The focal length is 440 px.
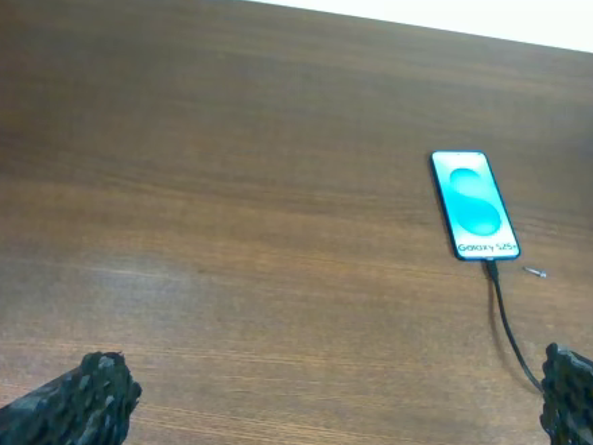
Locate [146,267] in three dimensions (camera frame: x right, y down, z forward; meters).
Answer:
(-0.146, 0.044, 0.448)

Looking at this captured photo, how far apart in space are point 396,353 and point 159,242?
0.861 ft

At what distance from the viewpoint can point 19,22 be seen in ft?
2.173

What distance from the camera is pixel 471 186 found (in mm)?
512

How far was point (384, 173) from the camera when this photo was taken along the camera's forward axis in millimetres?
531

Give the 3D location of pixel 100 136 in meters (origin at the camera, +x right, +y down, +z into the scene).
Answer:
(-0.230, -0.102, 0.543)

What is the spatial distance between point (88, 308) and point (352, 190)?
0.969 ft

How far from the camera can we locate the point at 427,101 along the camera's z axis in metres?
0.610

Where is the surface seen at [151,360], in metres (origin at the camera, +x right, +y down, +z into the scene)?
(-0.125, 0.121, 0.397)

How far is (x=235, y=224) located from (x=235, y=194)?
4.0cm

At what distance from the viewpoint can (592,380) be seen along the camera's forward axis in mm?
74

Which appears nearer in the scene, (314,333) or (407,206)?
(314,333)

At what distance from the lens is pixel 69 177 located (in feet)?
1.664

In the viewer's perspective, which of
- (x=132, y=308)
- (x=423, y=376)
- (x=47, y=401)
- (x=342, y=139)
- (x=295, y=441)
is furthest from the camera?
(x=342, y=139)

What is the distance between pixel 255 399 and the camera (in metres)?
0.380

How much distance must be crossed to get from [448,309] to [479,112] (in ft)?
1.045

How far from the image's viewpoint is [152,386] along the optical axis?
386mm

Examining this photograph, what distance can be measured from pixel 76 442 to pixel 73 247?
416 mm

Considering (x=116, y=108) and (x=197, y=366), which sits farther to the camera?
(x=116, y=108)

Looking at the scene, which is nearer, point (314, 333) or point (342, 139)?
point (314, 333)

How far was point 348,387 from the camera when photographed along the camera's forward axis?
1.269 ft

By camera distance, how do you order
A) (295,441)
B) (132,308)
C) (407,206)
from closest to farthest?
1. (295,441)
2. (132,308)
3. (407,206)

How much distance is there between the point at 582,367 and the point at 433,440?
0.333m
